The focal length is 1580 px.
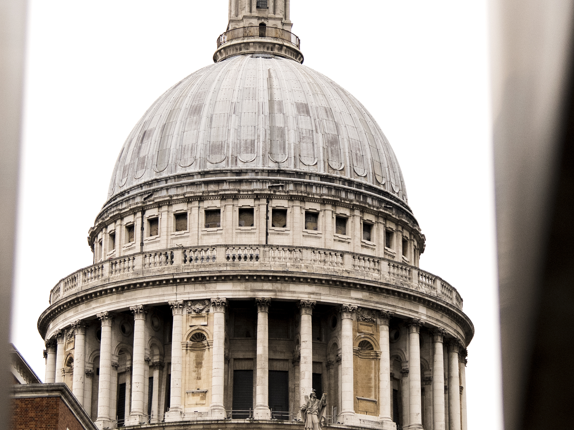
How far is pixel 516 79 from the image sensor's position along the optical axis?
16.8 feet

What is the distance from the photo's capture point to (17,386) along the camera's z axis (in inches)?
1948

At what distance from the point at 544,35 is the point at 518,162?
31.4 inches

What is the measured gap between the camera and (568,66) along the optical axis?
448 centimetres

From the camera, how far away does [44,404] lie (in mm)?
46788

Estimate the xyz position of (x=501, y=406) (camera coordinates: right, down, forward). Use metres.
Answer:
(0.85, 0.76, 6.35)

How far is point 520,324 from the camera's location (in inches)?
226

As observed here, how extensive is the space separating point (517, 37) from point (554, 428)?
1.84 metres

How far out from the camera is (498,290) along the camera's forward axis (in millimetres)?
6289

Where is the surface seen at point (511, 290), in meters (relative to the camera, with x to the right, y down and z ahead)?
(0.83, 0.28, 5.85)

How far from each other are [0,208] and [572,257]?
198 cm

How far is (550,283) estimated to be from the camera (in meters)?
5.42

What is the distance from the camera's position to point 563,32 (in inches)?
175

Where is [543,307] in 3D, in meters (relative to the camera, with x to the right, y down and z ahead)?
(0.89, 0.32, 5.54)

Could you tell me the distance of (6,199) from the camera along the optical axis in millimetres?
5561
